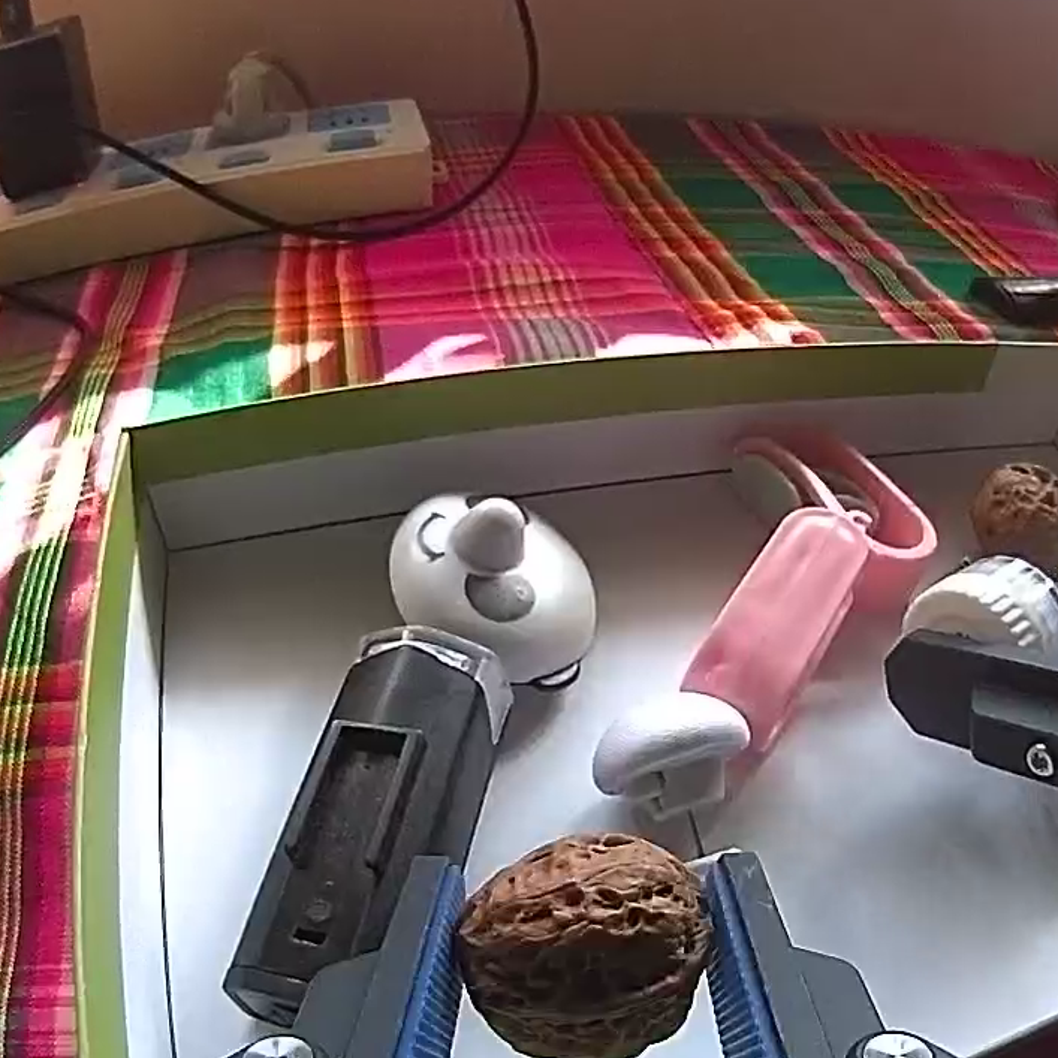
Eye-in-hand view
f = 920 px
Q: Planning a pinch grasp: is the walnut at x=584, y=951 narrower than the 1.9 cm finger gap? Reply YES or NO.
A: NO
